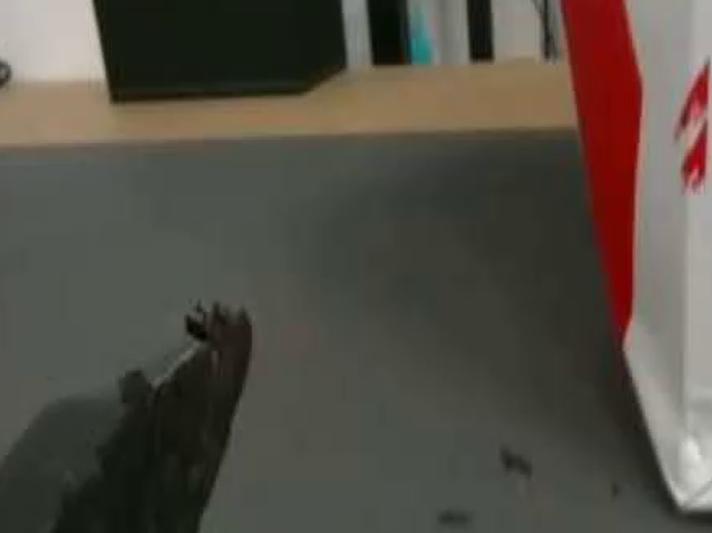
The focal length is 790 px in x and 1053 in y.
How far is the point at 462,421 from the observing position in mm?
279

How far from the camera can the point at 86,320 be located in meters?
0.394

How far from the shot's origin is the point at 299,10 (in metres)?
0.762

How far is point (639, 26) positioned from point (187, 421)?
15.4cm

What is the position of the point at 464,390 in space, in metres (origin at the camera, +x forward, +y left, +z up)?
(0.294, -0.041, -0.035)

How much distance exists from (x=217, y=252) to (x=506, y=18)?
4.869 feet

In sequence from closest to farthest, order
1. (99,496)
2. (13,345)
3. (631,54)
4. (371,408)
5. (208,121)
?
(99,496)
(631,54)
(371,408)
(13,345)
(208,121)

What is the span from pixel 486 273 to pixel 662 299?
0.150 meters

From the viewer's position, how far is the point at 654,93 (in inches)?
8.30

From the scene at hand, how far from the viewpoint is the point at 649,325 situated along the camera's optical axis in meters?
0.230

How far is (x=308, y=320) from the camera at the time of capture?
1.177ft

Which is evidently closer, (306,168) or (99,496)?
(99,496)

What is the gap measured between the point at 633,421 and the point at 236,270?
8.63 inches

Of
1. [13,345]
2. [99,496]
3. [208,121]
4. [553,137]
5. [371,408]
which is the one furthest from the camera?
[208,121]

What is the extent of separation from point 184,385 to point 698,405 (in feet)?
0.525

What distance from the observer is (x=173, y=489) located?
0.358 ft

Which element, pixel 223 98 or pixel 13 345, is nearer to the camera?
pixel 13 345

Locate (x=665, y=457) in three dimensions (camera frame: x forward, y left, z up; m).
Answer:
(0.226, -0.094, -0.043)

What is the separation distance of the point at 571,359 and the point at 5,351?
0.812 ft

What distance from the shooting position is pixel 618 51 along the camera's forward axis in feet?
0.722

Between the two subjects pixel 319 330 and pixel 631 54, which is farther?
pixel 319 330

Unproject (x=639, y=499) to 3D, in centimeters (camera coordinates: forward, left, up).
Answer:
(23.2, -8.8, -5.4)

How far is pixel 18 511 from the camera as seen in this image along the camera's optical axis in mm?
90
